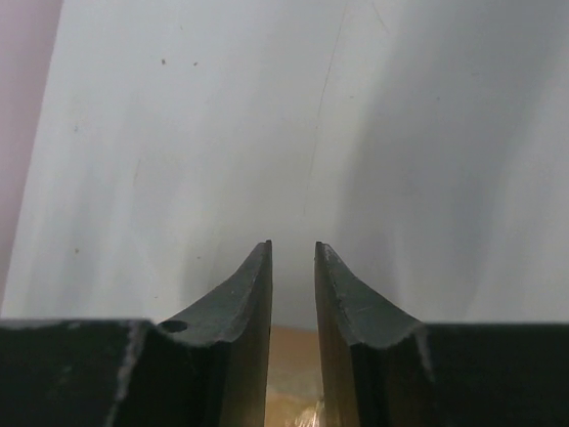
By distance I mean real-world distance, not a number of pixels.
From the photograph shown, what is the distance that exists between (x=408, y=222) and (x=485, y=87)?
0.287 ft

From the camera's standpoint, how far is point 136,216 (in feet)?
1.329

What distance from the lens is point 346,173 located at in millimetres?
266

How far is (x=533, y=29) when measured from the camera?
203 millimetres

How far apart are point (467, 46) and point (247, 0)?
0.189 meters

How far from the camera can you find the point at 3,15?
50.7 centimetres

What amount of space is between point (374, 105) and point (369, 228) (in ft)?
0.261

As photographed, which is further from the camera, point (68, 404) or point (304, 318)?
point (304, 318)

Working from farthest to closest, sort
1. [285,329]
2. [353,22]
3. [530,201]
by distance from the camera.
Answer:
[285,329] > [353,22] > [530,201]

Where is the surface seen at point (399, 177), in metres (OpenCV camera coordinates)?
(0.071, -0.023, 0.244)

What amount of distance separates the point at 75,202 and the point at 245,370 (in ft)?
1.569

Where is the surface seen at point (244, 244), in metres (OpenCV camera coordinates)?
(-0.033, 0.024, 0.319)

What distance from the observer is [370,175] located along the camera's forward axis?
0.838 feet

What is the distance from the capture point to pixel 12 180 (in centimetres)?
58.6

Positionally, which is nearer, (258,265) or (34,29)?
(258,265)

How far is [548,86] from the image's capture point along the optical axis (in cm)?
19.8

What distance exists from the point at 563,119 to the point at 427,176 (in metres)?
0.073

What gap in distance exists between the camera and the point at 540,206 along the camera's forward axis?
199 millimetres

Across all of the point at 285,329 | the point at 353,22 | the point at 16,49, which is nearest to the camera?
the point at 353,22

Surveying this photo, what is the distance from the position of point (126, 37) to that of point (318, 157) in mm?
288

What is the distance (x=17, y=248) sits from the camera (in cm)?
57.5

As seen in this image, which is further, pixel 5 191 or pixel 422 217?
pixel 5 191

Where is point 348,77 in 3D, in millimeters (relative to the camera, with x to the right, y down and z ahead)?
(43, -93, 266)
